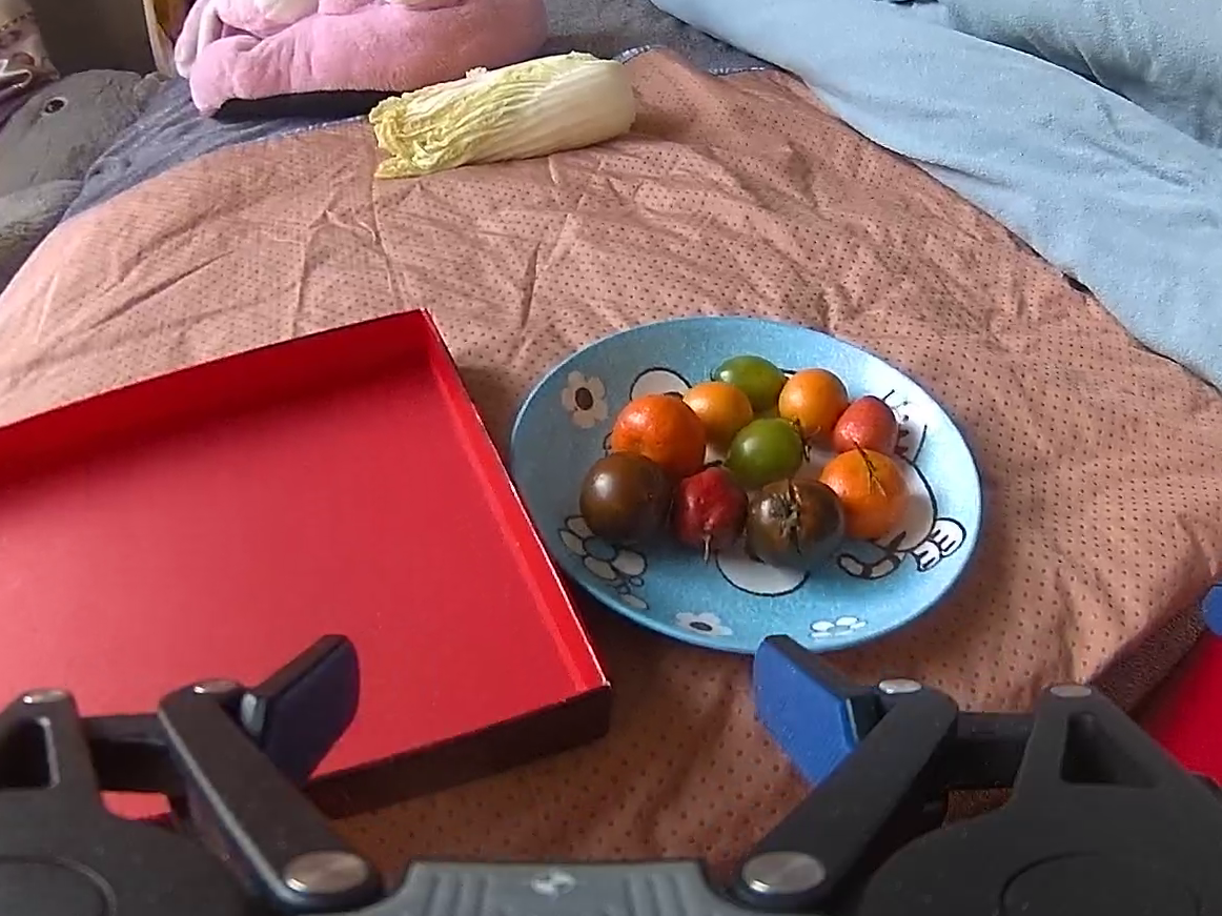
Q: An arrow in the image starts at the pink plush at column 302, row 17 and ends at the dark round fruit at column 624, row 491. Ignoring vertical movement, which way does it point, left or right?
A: Right.
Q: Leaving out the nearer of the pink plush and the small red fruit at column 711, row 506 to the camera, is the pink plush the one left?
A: Yes.
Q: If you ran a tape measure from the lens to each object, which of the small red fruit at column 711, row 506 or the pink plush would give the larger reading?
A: The pink plush.
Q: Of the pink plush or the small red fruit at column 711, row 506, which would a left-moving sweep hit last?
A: The pink plush.
